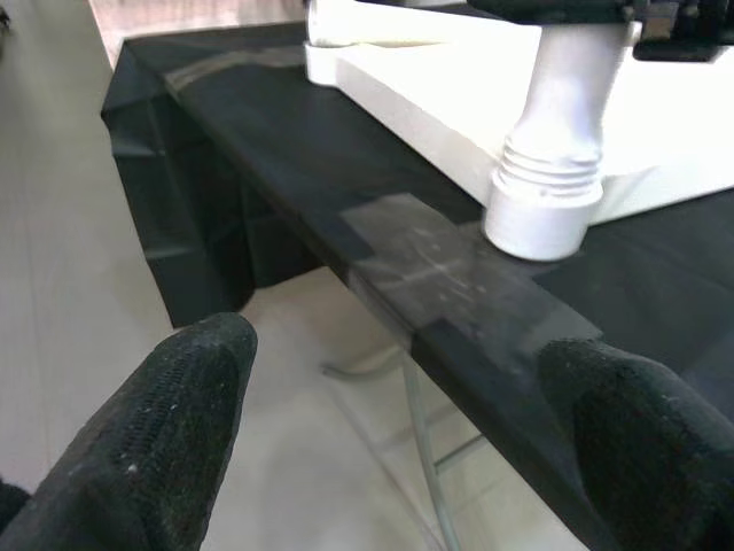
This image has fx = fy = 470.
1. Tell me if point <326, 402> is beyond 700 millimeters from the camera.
yes
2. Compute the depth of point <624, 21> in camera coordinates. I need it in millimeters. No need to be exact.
approximately 186 millimeters
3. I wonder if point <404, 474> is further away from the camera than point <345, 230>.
yes
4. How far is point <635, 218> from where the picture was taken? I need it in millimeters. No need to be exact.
approximately 291 millimeters
